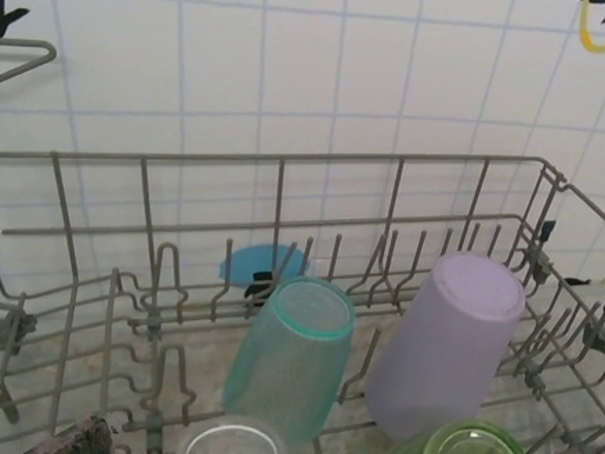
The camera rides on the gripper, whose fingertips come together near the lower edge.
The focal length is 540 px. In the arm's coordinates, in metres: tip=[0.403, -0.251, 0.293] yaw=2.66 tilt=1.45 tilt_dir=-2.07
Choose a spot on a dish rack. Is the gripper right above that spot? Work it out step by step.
Dish rack: at (73, 347)
Going straight down, the gripper lands: below the picture
Error right in the picture ~ -0.213 m
Error up in the picture ~ 0.274 m
Picture right, in the arm's axes = (cos(yaw), sin(yaw)) = (cos(2.66), sin(2.66)) = (-0.886, 0.463)
Picture up, in the arm's axes = (-sin(yaw), cos(yaw)) = (-0.463, -0.886)
Move = error right * picture right + error up * picture up = -0.213 * (-0.886, 0.463) + 0.274 * (-0.463, -0.886) = (0.062, -0.341) m
Goal = tip + move = (0.403, -0.251) + (0.062, -0.341) = (0.465, -0.592) m
Length of the move = sqrt(0.062**2 + (-0.341)**2) = 0.347 m
Lined up (within 0.02 m)? 0.347 >= 0.02, so no
